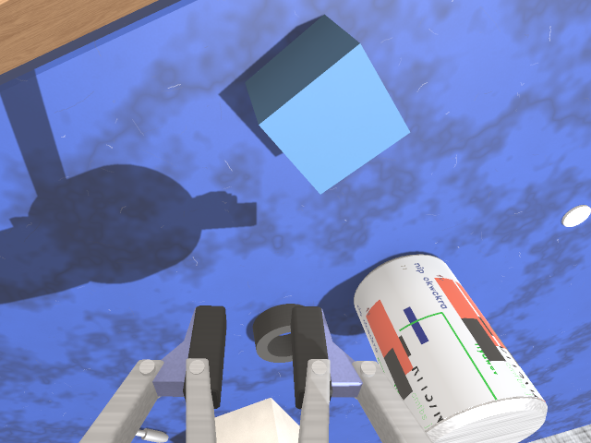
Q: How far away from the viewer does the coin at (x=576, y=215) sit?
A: The coin at (x=576, y=215) sits 11.3 in from the camera.
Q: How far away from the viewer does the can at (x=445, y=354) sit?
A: The can at (x=445, y=354) sits 8.6 in from the camera.
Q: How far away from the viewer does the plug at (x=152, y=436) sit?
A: The plug at (x=152, y=436) sits 14.3 in from the camera.
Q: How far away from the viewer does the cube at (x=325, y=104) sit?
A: The cube at (x=325, y=104) sits 5.6 in from the camera.
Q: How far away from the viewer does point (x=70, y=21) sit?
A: Point (x=70, y=21) sits 31.1 in from the camera.
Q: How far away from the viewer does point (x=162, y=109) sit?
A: Point (x=162, y=109) sits 6.8 in from the camera.
